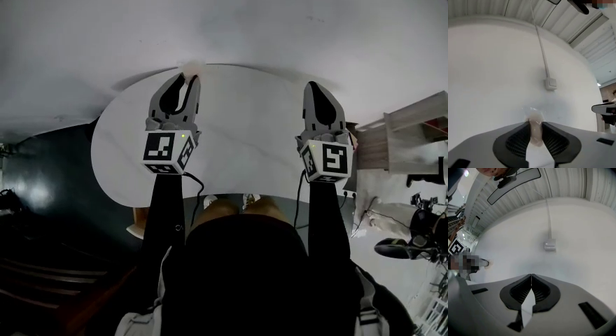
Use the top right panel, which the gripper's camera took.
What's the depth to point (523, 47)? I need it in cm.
51.0
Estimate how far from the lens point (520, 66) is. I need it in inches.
16.6
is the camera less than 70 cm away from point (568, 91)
yes
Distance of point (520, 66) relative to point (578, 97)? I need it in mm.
646
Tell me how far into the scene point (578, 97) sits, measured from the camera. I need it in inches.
22.4
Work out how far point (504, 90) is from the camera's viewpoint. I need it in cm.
32.2
